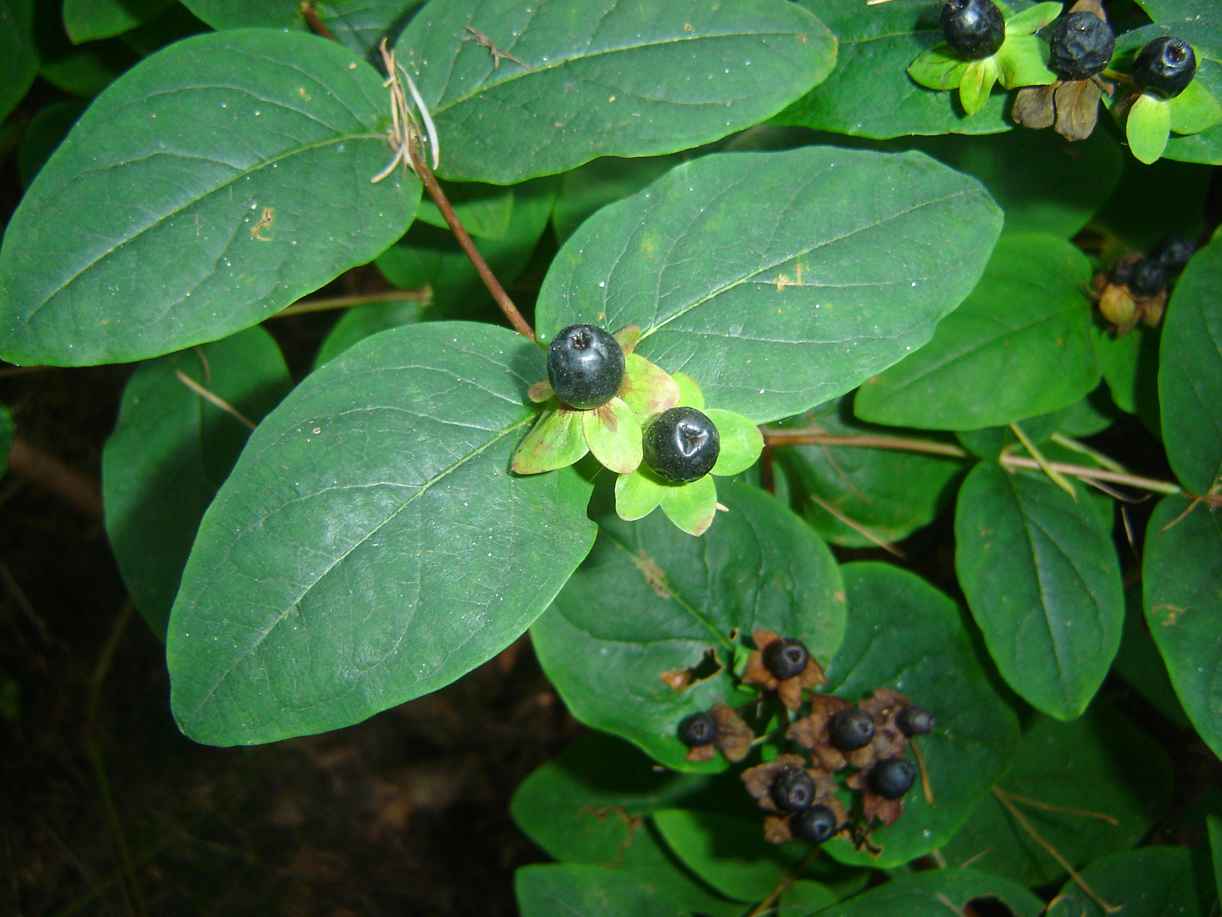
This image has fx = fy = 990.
less depth (the withered brown husk near 773,681 vs the glossy black berry near 585,366)	the glossy black berry
the large green leaf near 778,268 depth	0.111 m
estimated 3D distance, the withered brown husk near 773,681 to the glossy black berry near 585,366	0.067 m
the surface at 1089,153 distance from lens	0.151 m
the brown twig near 468,246 camera distance	0.124 m
the brown twig near 468,246–the large green leaf near 778,268 distance	0.039 m
